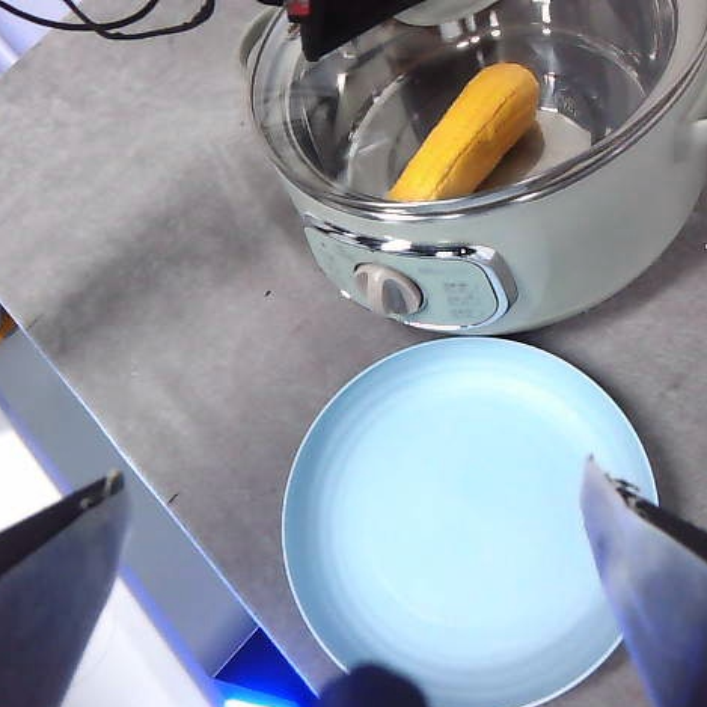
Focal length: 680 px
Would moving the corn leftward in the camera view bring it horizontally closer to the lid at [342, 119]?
Yes

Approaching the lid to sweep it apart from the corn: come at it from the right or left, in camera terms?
Right

